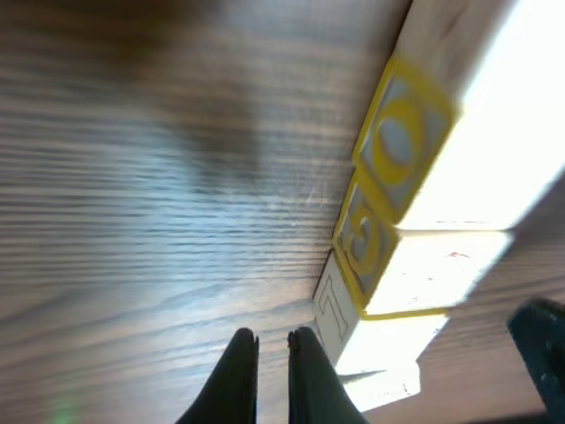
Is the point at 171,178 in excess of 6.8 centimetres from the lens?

Yes

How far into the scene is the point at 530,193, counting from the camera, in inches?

Around 3.4 inches

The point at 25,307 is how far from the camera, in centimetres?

Around 11.9 centimetres

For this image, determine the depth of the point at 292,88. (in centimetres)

Around 9.0 centimetres

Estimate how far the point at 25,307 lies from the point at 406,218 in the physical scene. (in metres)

Around 0.119 metres

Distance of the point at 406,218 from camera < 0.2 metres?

Yes

